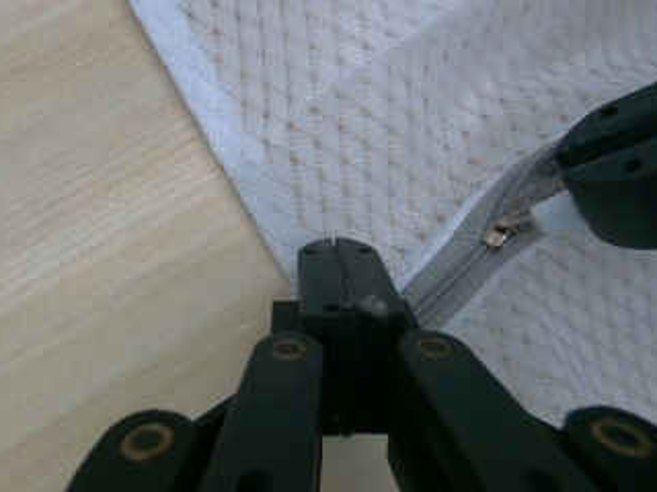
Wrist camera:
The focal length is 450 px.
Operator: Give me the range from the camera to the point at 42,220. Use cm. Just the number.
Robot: 10.4
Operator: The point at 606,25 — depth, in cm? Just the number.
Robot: 13.7
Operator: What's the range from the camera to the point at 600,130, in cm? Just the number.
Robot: 9.7
